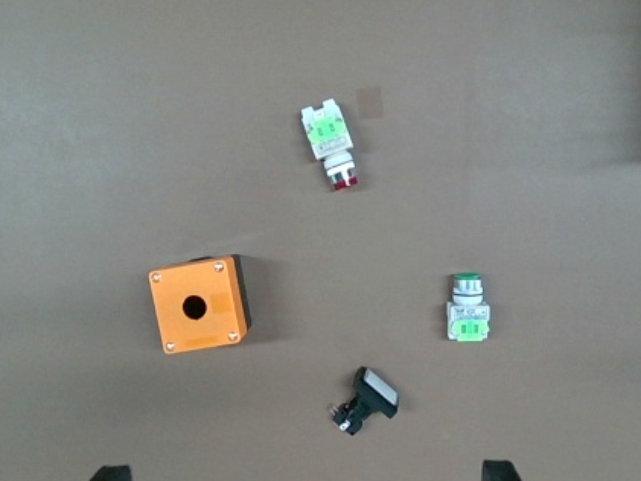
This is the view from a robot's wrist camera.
Query: Determine the distance from the spot at pixel (x=361, y=128) to the button at (x=331, y=143). Give it in inches.
Result: 1.6in.
Query: dist the spot at pixel (x=82, y=0) to the switches at (x=364, y=401)? Give it in inches.
Result: 18.6in.
Query: Report the depth value at the button at (x=331, y=143). Give it in inches.
Result: 21.8in.
Query: please estimate depth for the switches at (x=364, y=401)
Give it in inches.
Result: 22.4in.
Query: What is the distance between the spot at pixel (x=384, y=105) and the spot at pixel (x=63, y=350), measured point to point? Give it in inches.
Result: 16.0in.
